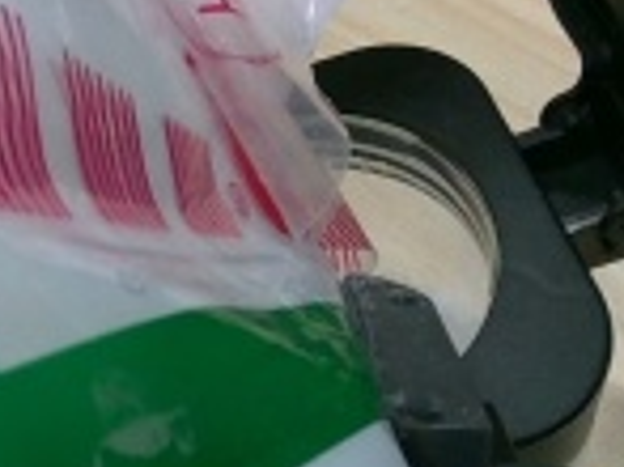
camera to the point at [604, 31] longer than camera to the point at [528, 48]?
No
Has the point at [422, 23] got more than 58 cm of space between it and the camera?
No
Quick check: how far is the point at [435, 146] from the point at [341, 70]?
2 cm
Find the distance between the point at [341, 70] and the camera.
15 cm
